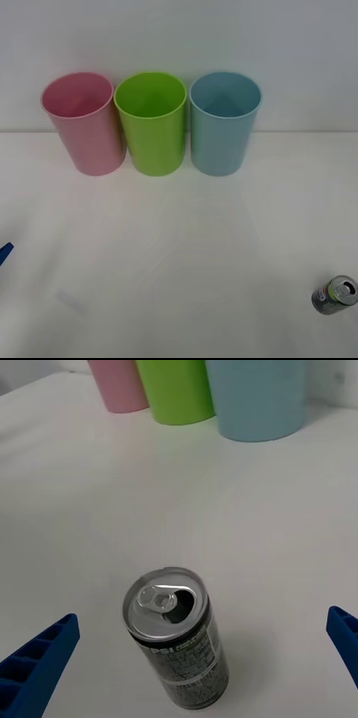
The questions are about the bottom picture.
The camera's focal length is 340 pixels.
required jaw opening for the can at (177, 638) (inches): 1.9
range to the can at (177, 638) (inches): 7.1
